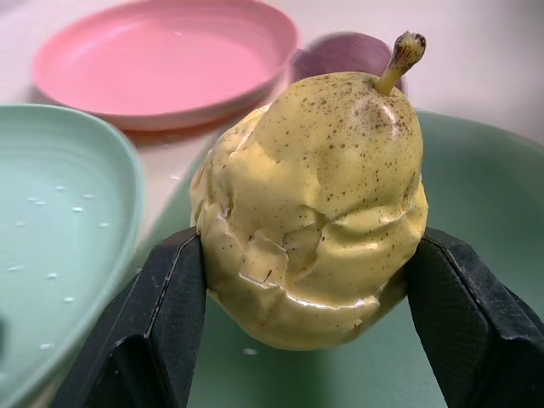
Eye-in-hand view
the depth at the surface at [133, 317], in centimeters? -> Depth: 6.1 centimeters.
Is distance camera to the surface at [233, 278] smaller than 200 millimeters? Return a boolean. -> true
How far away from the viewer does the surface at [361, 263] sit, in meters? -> Maybe 0.074 meters.
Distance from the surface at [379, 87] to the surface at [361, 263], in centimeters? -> approx 3.9 centimeters
